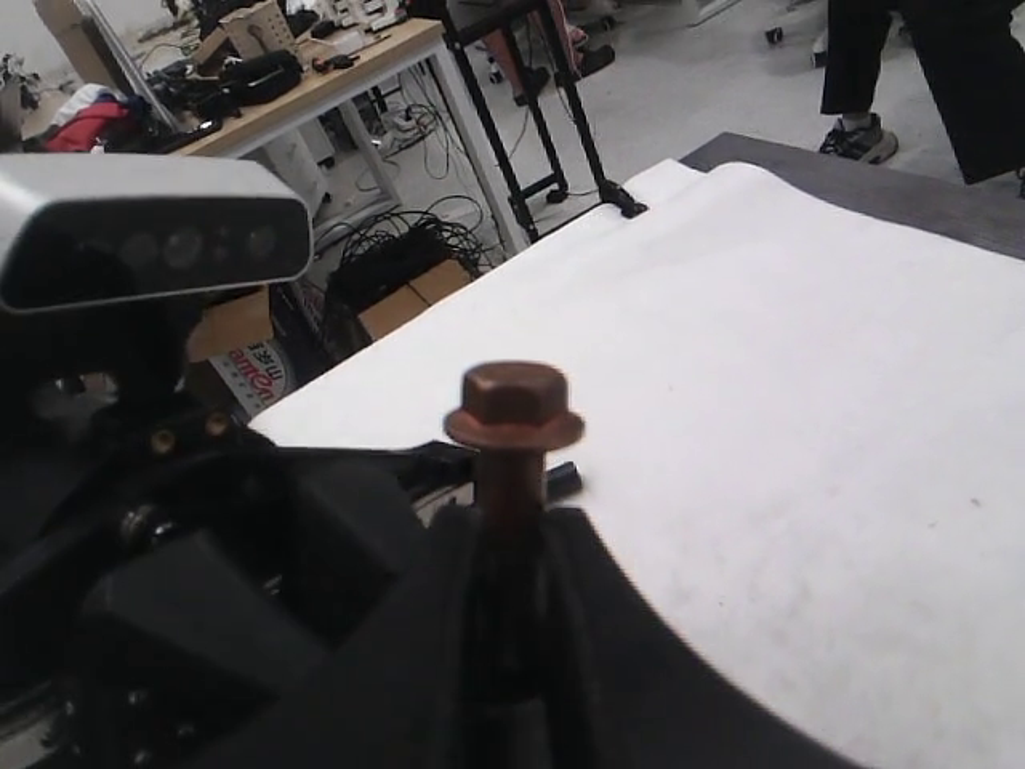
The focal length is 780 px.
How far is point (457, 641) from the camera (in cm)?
8.3
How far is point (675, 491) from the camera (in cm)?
45.7
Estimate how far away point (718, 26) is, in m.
3.210
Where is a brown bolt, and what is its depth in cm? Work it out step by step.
Pixel: (514, 417)
Edges: (488, 363), (546, 499)
Size in the image = sqrt((546 - 488)^2 + (499 - 363)^2) = 148 px
True size ≈ 2.1 cm
Depth = focal length * true size / size in the image = 780 * 2.1 / 148 = 11.1 cm
